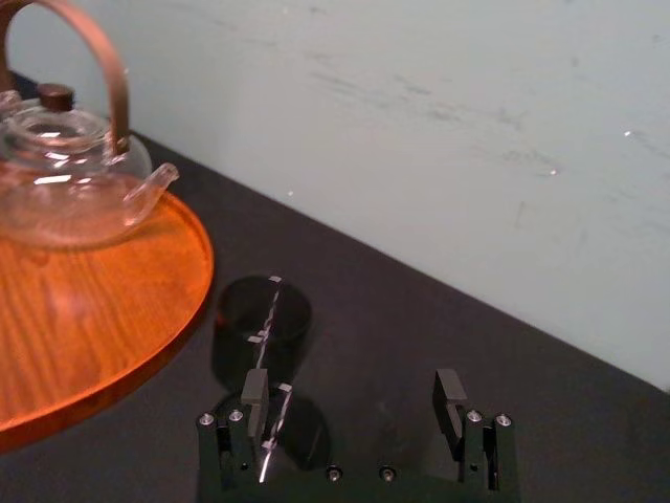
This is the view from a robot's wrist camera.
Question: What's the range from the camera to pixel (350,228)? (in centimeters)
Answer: 50.3 cm.

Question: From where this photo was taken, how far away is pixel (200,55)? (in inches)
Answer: 19.5 in.

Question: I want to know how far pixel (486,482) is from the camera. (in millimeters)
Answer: 138 mm.

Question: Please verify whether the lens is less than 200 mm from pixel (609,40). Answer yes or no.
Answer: No.

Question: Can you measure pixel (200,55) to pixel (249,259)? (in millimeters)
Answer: 273 mm.

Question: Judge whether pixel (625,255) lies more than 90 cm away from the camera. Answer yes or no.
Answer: No.

